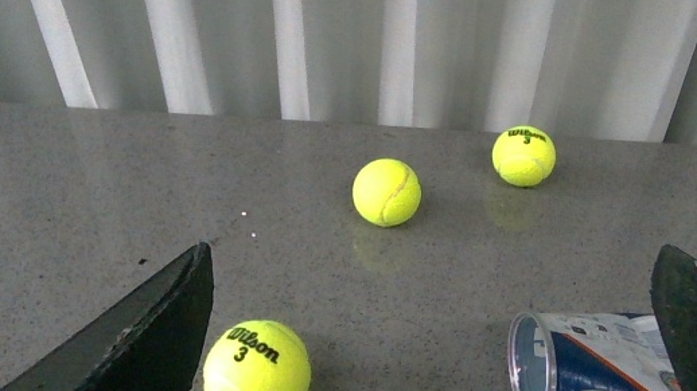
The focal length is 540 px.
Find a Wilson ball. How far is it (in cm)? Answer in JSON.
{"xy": [257, 374], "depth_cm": 31.8}
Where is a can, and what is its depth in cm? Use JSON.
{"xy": [602, 372], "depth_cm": 30.8}
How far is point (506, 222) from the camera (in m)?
0.557
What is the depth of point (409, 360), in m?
0.401
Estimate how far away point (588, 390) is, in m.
0.304
